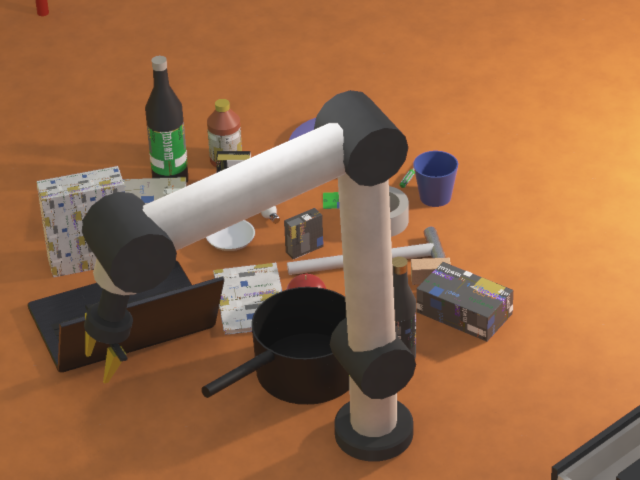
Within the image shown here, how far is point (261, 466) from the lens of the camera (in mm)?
3484

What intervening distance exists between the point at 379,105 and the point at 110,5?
0.763 meters

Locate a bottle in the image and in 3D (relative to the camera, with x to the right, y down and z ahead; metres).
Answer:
(165, 126), at (-0.313, -0.230, 4.008)

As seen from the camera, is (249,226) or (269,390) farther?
(249,226)

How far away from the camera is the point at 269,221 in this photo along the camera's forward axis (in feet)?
13.195

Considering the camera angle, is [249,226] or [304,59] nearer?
[249,226]

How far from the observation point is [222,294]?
150.84 inches

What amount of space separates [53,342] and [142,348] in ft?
0.556

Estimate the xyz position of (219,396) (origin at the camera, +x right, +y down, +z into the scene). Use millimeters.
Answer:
(-184, 287, 3626)

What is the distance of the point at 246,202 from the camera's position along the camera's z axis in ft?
9.872

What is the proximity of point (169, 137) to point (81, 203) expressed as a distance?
299 millimetres

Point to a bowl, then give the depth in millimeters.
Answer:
(233, 237), 3978 millimeters

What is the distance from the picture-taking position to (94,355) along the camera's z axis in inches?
144.70

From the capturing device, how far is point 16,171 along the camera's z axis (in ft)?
13.709

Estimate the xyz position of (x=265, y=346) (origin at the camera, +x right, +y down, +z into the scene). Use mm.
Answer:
(-102, 200, 3709)

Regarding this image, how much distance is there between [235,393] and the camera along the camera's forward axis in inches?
142.94

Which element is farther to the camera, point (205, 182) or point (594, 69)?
point (594, 69)

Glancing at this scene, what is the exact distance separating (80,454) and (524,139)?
1.258m

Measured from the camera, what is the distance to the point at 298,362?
353.4cm
